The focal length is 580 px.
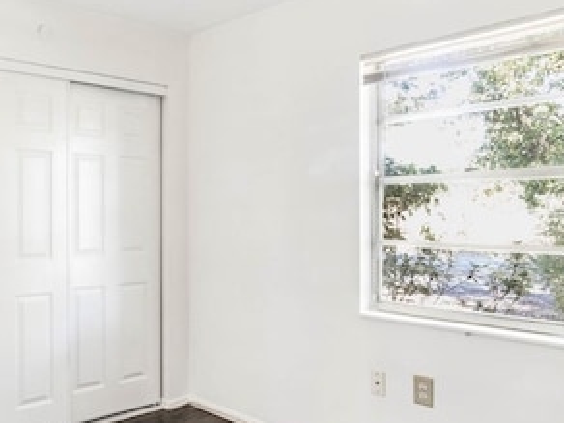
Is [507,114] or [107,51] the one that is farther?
[107,51]

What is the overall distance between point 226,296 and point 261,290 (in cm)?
29

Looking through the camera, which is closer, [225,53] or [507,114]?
[507,114]

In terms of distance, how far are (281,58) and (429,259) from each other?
4.31 feet

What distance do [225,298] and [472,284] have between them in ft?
4.64

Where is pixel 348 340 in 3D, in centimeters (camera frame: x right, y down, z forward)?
(30, 64, 300)

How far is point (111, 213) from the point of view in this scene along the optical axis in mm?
3364

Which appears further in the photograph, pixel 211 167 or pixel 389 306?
pixel 211 167

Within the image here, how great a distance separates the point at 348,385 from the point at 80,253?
160 centimetres

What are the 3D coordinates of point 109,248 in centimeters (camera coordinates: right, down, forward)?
(-104, 22, 335)

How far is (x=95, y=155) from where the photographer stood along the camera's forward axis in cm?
328

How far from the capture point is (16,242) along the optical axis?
287cm

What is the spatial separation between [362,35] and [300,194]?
0.84m

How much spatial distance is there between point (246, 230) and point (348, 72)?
3.43ft

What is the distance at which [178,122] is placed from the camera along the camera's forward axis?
370 centimetres

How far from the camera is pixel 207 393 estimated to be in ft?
12.0

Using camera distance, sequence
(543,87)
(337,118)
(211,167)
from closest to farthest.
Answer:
(543,87) < (337,118) < (211,167)

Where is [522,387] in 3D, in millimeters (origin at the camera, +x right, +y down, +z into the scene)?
(899, 685, 2526)

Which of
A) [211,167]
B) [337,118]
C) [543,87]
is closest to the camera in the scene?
[543,87]

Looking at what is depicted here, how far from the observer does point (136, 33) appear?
3418 mm

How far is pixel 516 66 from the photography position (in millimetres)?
2651

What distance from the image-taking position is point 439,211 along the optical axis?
9.35 ft

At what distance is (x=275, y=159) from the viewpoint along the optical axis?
3.30 m
